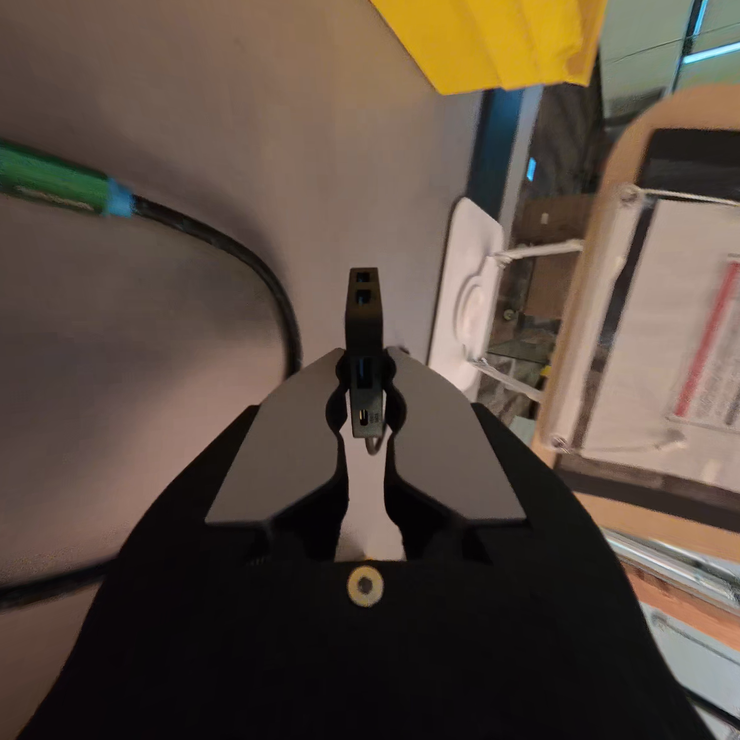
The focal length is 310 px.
**Question:** Can you measure the spot at (262, 62) to the spot at (608, 46)? Give it in mm. Just the number.
**Answer:** 5206

**Question:** Is the spot at (147, 221) or is the spot at (241, 213) the farther one from the camera?
**Answer:** spot at (241, 213)

**Question:** What's the spatial distance between the spot at (241, 213) and the spot at (489, 246)? Give it in mm. Just the number.
**Answer:** 339

